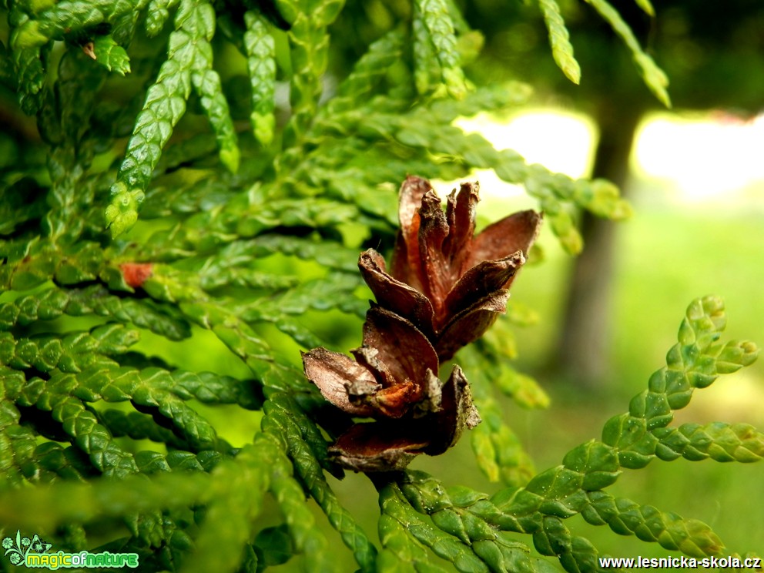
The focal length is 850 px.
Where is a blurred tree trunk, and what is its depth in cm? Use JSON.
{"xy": [595, 259], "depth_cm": 414.2}
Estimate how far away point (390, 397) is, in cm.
108.1
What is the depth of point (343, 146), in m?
1.433
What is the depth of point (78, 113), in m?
1.325
